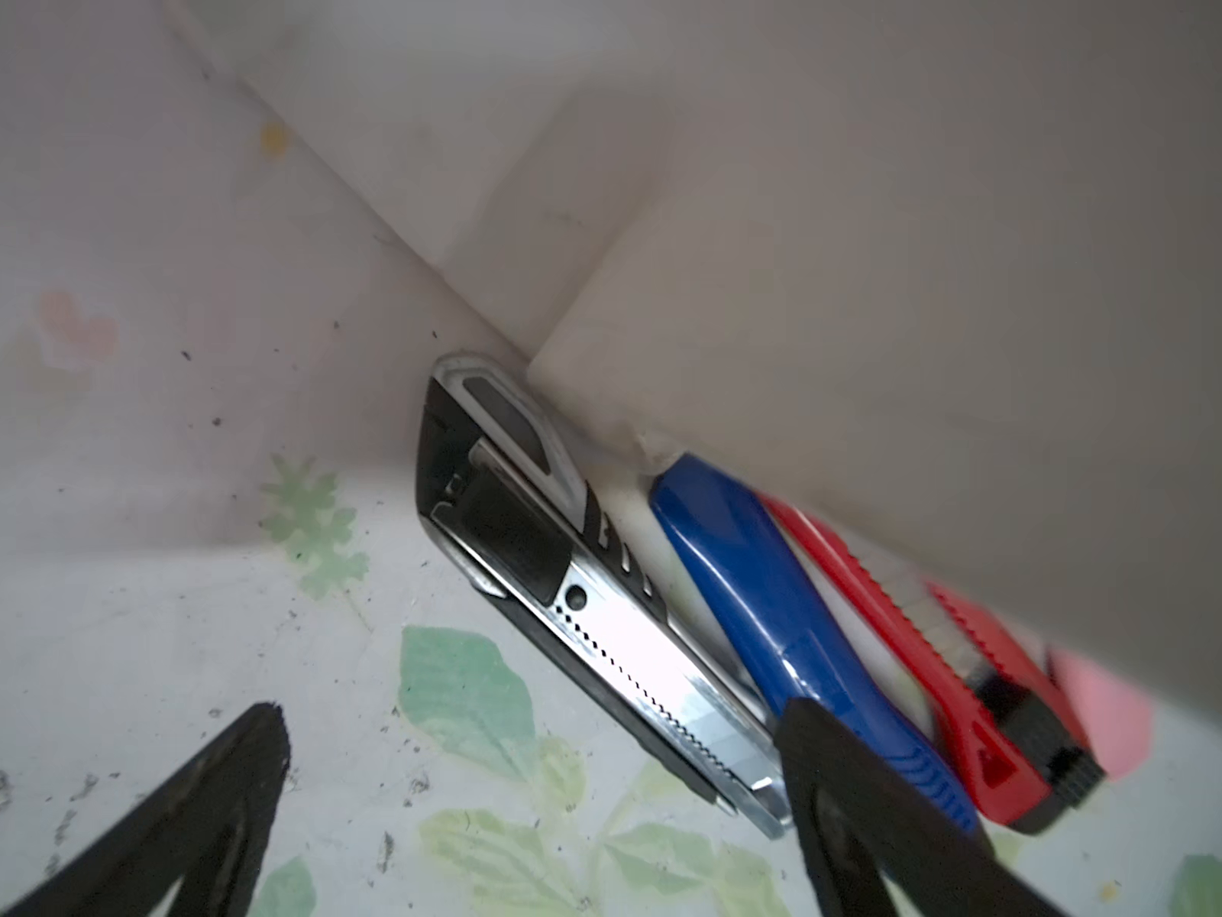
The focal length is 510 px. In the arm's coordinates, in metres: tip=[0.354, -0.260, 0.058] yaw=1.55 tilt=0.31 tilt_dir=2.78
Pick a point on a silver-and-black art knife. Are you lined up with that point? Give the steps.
Silver-and-black art knife: at (580, 604)
Where the gripper would land: (526, 644)
Gap right in the image ≈ 0.013 m
Gap up in the image ≈ 0.010 m
Image right, in the arm's axes = (cos(yaw), sin(yaw)) = (cos(1.55), sin(1.55)) = (0.021, 1.000)
Image up, in the arm's axes = (-sin(yaw), cos(yaw)) = (-1.000, 0.021)
Move = gap right * image right + gap up * image up = 0.013 * (0.021, 1.000) + 0.010 * (-1.000, 0.021) = (-0.010, 0.013) m
New position = tip + move = (0.354, -0.260) + (-0.010, 0.013) = (0.344, -0.247) m
Distance to move = sqrt((-0.010)^2 + 0.013^2) = 0.016 m
Lined up (within 0.02 m)? 0.016 < 0.02, so yes
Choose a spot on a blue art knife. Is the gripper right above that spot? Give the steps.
Blue art knife: at (774, 604)
Where the gripper would land: (526, 644)
Gap right in the image ≈ 0.065 m
Gap up in the image ≈ 0.003 m
Image right, in the arm's axes = (cos(yaw), sin(yaw)) = (cos(1.55), sin(1.55)) = (0.021, 1.000)
Image up, in the arm's axes = (-sin(yaw), cos(yaw)) = (-1.000, 0.021)
Move = gap right * image right + gap up * image up = 0.065 * (0.021, 1.000) + 0.003 * (-1.000, 0.021) = (-0.002, 0.065) m
New position = tip + move = (0.354, -0.260) + (-0.002, 0.065) = (0.352, -0.195) m
Distance to move = sqrt((-0.002)^2 + 0.065^2) = 0.065 m
Lined up (within 0.02 m)? 0.065 >= 0.02, so no
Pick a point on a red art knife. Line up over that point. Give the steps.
Red art knife: at (931, 659)
Where the gripper would land: (526, 644)
Gap right in the image ≈ 0.114 m
Gap up in the image ≈ -0.016 m
Image right, in the arm's axes = (cos(yaw), sin(yaw)) = (cos(1.55), sin(1.55)) = (0.021, 1.000)
Image up, in the arm's axes = (-sin(yaw), cos(yaw)) = (-1.000, 0.021)
Move = gap right * image right + gap up * image up = 0.114 * (0.021, 1.000) + (-0.016) * (-1.000, 0.021) = (0.018, 0.114) m
New position = tip + move = (0.354, -0.260) + (0.018, 0.114) = (0.372, -0.146) m
Distance to move = sqrt(0.018^2 + 0.114^2) = 0.115 m
Lined up before moving (within 0.02 m)? 0.115 >= 0.02, so no
